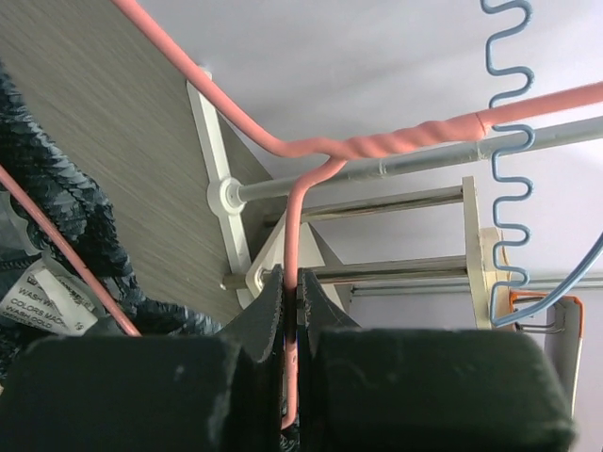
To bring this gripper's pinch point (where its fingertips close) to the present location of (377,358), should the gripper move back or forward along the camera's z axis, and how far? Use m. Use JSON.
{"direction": "back", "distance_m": 0.116}

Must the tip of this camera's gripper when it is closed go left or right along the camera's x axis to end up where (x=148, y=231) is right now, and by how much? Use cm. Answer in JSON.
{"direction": "left", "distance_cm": 17.9}

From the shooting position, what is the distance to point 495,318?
43.5 centimetres

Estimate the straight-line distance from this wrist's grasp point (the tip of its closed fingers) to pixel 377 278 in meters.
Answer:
0.317

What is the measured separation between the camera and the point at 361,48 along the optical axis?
0.472 m

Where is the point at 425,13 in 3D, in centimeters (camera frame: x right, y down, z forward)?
(14.3, -24.9, 42.4)

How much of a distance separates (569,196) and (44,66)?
0.780 metres

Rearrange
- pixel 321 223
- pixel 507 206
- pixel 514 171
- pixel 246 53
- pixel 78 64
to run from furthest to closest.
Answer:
pixel 321 223 > pixel 507 206 > pixel 514 171 > pixel 246 53 > pixel 78 64

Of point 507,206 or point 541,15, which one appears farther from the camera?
point 507,206

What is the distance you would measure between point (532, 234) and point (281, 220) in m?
0.525

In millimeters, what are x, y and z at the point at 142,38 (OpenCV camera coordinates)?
(-202, -240, 462)

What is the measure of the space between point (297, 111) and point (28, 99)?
34.8 centimetres

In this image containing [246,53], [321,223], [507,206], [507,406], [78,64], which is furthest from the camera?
[321,223]

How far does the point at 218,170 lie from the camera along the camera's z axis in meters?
0.535

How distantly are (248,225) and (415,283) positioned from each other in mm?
586

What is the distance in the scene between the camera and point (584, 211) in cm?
67.1

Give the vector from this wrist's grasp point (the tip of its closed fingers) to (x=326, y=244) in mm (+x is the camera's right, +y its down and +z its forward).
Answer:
(62, 22, 756)

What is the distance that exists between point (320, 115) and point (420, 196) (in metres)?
0.196

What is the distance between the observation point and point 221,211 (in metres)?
0.538

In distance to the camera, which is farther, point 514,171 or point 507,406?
point 514,171

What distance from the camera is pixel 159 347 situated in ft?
0.109

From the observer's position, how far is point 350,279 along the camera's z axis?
1.516 feet

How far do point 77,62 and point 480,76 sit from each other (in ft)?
1.572

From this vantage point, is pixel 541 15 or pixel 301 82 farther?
pixel 301 82

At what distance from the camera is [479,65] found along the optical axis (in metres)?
0.469

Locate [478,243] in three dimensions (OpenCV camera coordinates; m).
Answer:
(0.191, 0.017, 0.401)

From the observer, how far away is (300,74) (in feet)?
1.699
